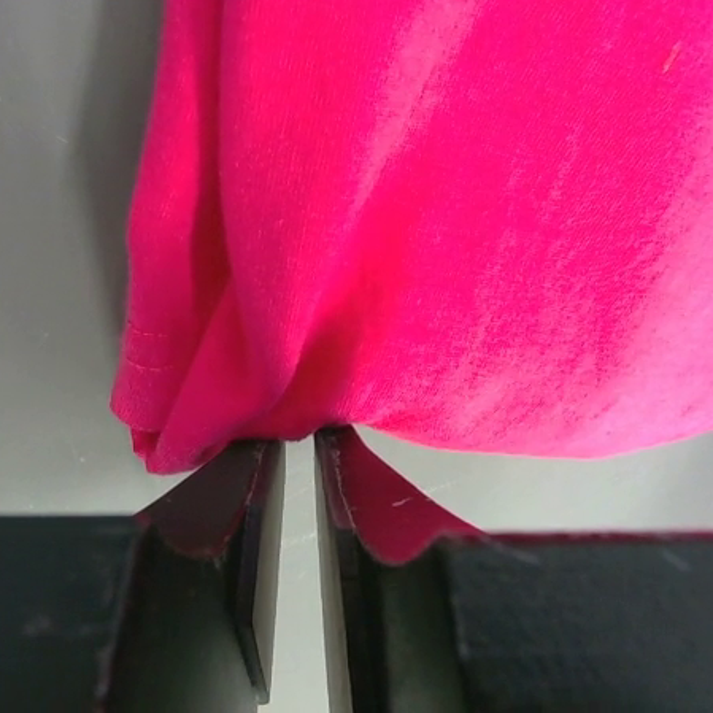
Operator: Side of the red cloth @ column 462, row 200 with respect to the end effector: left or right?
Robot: right
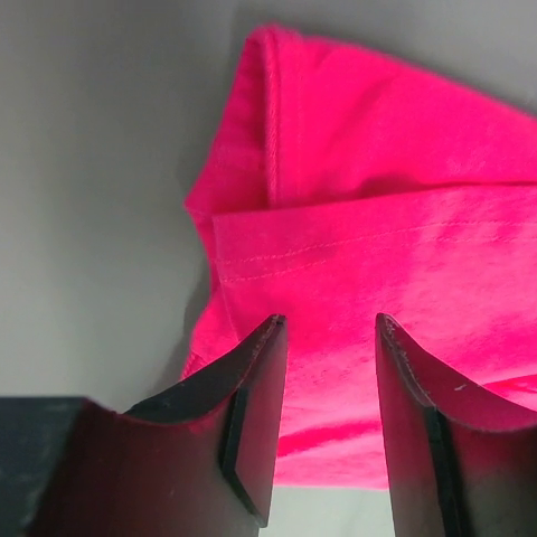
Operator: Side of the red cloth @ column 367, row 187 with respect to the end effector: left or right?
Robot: right
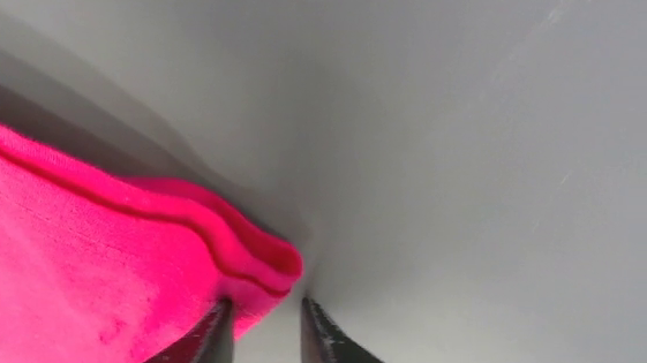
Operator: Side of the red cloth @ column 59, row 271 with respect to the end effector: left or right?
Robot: left
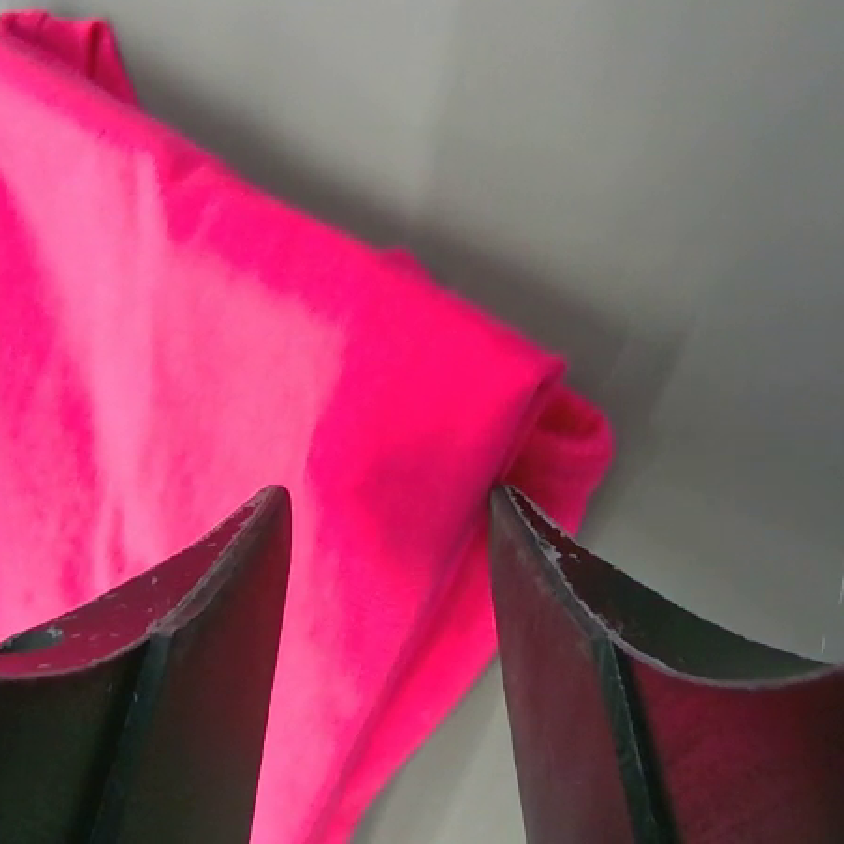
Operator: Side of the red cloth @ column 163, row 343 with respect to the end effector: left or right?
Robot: left
